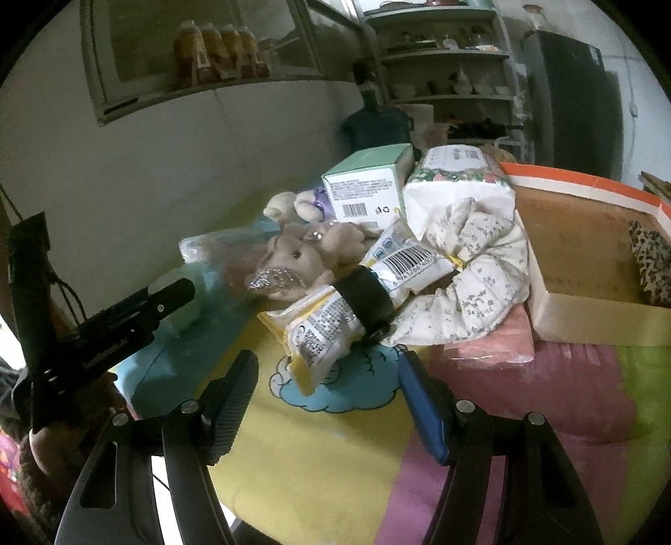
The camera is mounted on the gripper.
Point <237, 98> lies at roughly 42.7 cm from the camera.
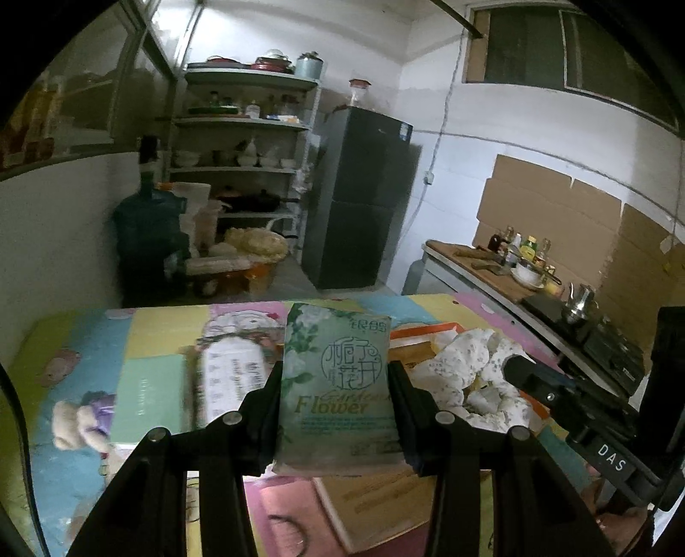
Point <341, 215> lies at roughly 187.2 cm from the camera.
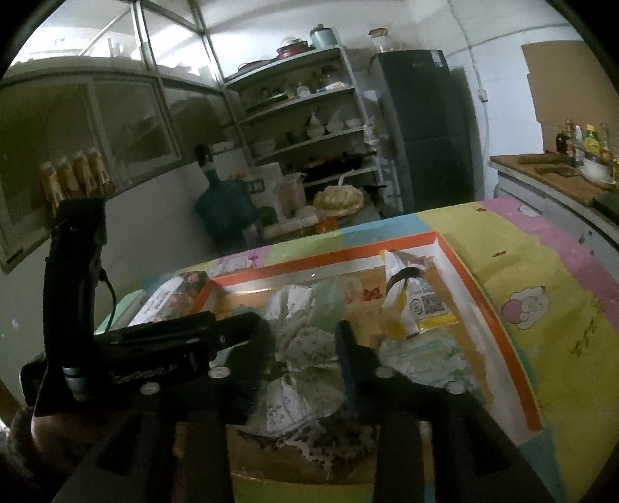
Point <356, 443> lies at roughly 10.1 cm from the camera.
